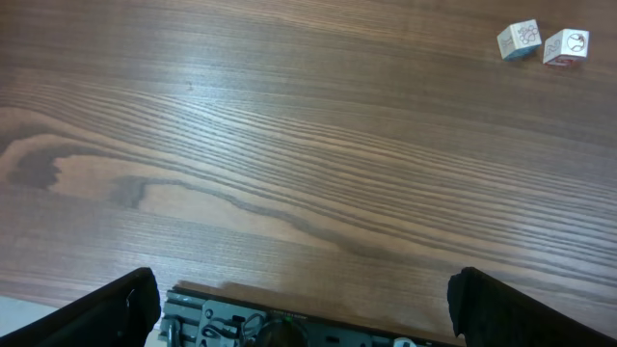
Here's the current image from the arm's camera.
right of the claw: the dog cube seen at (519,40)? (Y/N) Y
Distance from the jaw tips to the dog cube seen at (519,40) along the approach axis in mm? 321
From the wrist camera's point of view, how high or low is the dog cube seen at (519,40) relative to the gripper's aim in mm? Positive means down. -54
